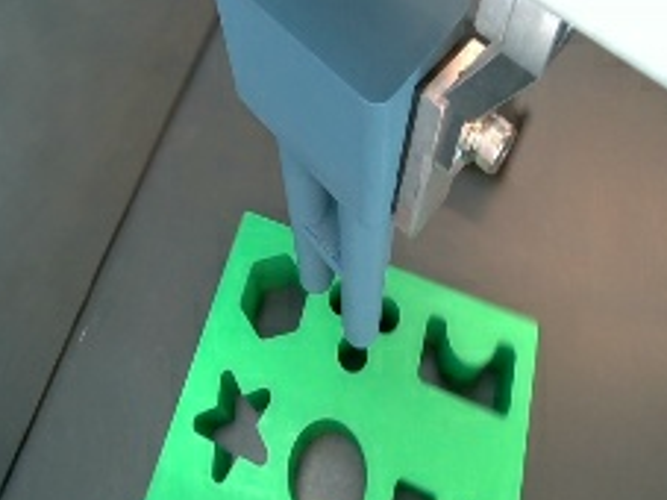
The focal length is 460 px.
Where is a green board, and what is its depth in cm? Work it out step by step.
Position in the image: (439, 407)
Edges: (190, 380), (517, 493)
Span in pixels = sqrt((517 - 190)^2 + (493 - 380)^2) = 346 px
Actual span: about 22.6 cm
Depth = focal length * actual span / span in pixels = 460 * 22.6 / 346 = 30.0 cm
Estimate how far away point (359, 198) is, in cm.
14.2
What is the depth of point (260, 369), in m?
0.331
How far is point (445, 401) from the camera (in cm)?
31.1
